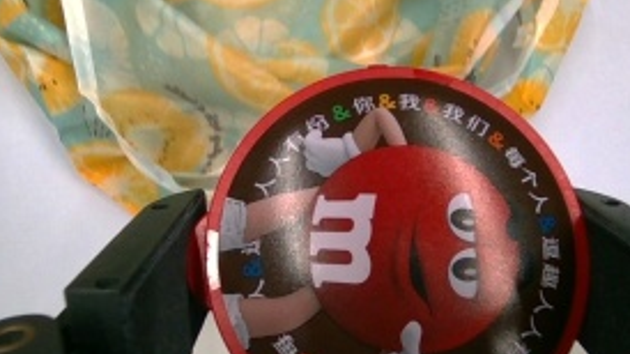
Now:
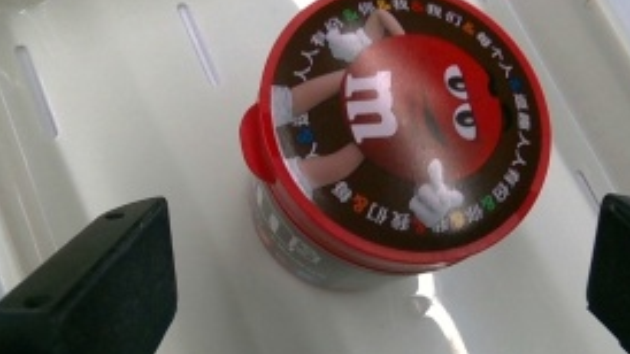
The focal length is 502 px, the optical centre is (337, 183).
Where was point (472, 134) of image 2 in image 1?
moved
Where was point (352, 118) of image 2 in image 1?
moved
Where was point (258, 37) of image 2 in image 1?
hidden
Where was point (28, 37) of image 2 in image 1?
hidden
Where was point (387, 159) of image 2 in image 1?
moved
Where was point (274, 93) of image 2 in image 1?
moved
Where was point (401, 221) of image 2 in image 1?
moved
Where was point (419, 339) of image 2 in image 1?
out of view
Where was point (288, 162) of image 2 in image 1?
moved
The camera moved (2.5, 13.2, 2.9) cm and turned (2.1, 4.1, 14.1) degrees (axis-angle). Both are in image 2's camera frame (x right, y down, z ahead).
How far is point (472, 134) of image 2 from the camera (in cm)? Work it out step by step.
Match in image 1: it moved, so can't triangulate
Estimated depth ≈ 10.5 cm
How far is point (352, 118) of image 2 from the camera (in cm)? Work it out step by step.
Match in image 1: it moved, so can't triangulate
Estimated depth ≈ 10.1 cm
